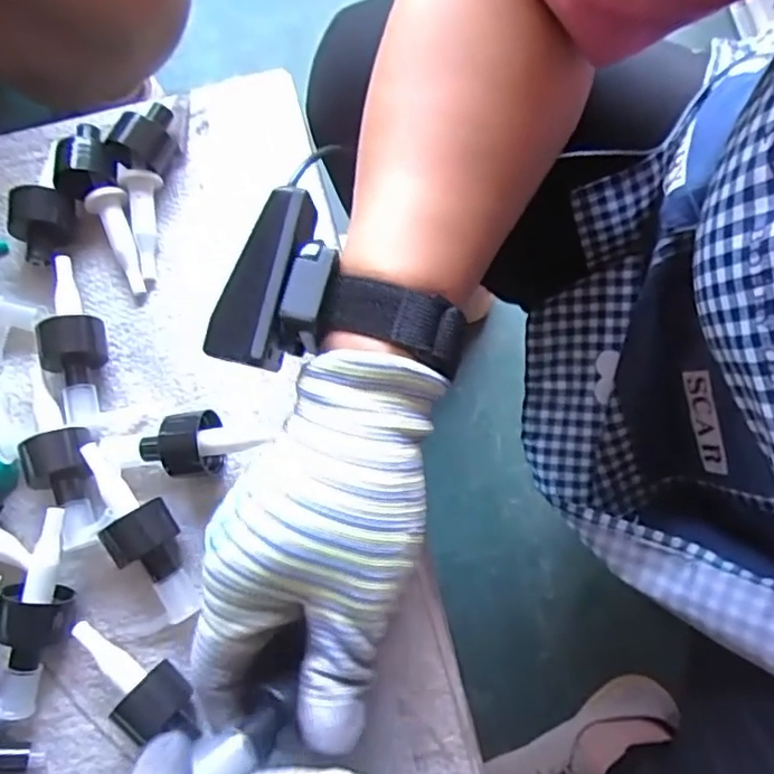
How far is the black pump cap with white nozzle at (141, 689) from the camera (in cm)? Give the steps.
Opposite edges: (84, 620), (141, 747)
Physical size ≈ 6.0 cm
Apparent size = √((141 - 84)² + (747 - 620)²) = 139 px
Focal length ≈ 660 px
Distance from the camera = focal length · physical size / apparent size = 660 · 6.0 / 139 = 28.5 cm
